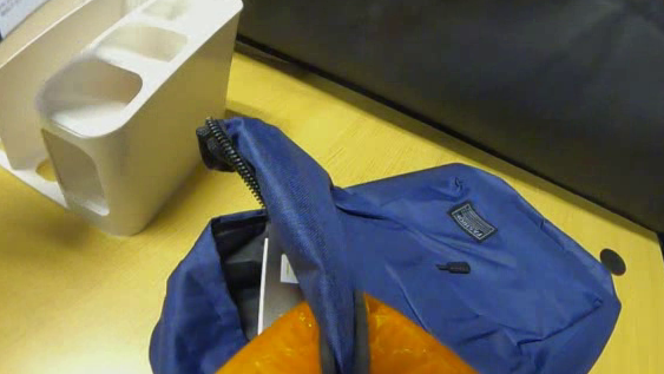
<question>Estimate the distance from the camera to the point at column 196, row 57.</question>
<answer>0.305m</answer>
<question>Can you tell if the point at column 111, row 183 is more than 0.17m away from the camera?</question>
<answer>yes</answer>
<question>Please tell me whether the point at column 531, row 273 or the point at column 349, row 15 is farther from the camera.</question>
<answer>the point at column 349, row 15</answer>
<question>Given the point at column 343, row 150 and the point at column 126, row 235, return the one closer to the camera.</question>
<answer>the point at column 126, row 235</answer>
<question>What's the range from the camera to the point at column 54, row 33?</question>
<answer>0.292m</answer>
